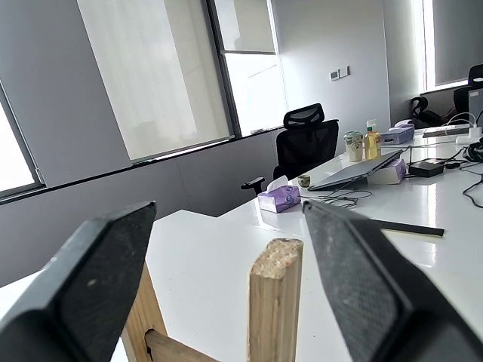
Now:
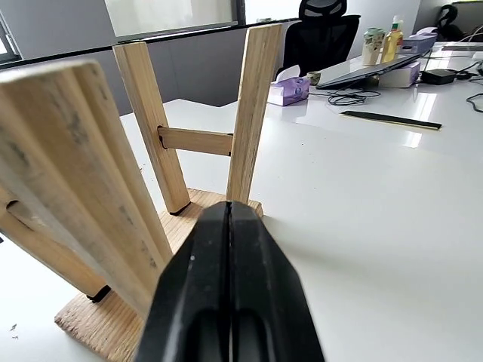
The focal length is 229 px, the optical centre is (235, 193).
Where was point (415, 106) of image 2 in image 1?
[411, 206]
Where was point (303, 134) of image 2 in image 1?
hidden
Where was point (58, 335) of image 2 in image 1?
out of view
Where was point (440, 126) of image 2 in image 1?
[443, 231]
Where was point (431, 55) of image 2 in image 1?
[414, 144]
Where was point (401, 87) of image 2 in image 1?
[392, 184]
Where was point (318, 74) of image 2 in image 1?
[308, 177]
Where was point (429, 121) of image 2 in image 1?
[430, 225]
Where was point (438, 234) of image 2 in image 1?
out of view
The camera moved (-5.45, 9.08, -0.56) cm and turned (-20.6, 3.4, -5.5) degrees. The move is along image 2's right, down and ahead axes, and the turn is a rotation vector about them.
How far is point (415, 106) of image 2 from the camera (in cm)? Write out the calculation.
Same point in image 1: (411, 206)
Lens distortion: small
Corrected for the turn = (411, 206) rotated by (20.6, -3.4, 5.5) degrees = (397, 139)
Parallax in y = 139 - 106 = 33 px
Pixels from centre = 139 - 193 = -54 px
Depth = (focal length * move down - pixels from centre * move ahead) / parallax = (229 * 9.08 - (-54) * (-0.56)) / 33 = (2079.32 - 30.24) / 33 = 2049.08 / 33 = 62.1 cm
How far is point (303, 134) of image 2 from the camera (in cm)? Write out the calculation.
Same point in image 1: hidden, so can't triangulate
Depth by eye ≈ 55.5 cm
